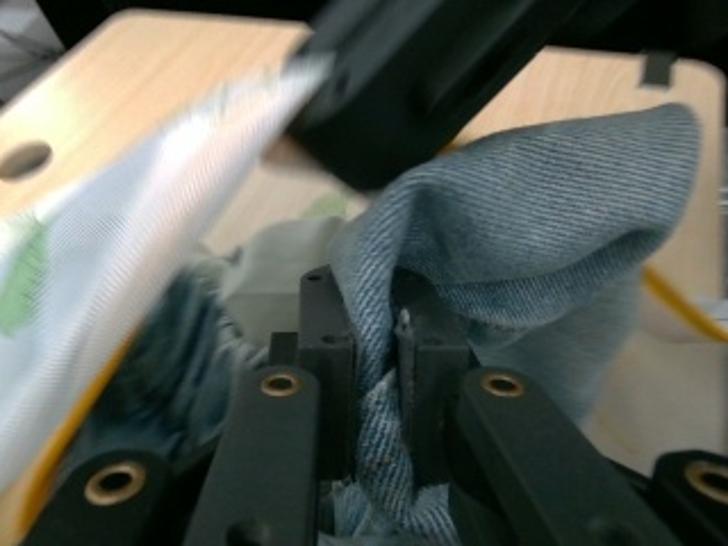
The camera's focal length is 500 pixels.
Is the jeans at pixel (522,214) less than 0.2 m from the camera? Yes or no?
=> yes
How far is the spot at pixel (613,226) from me, looking through this camera in m? Digits only.
=> 0.093
please estimate depth for the spot at pixel (572,201)
(Unit: m) Digits only.
=> 0.091
Tell me how far into the scene the spot at pixel (679,337) sits, measured from the camera. (Unit: m) Digits only.
=> 0.270
Please tell me the depth of the spot at pixel (583,203) as seen from the camera. (Unit: m) Digits only.
=> 0.091
